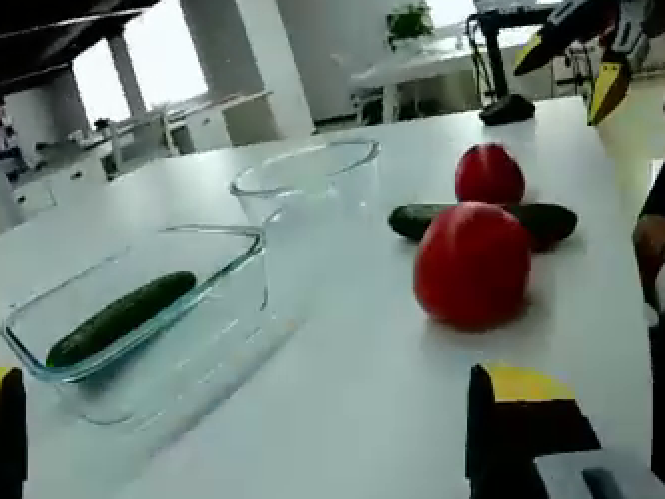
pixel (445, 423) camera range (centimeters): 19
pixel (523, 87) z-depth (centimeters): 241
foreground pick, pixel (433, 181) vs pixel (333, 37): pixel (433, 181)
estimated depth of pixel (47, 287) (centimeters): 45
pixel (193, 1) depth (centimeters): 370
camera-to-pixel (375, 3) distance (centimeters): 412
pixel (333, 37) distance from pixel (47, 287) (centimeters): 482
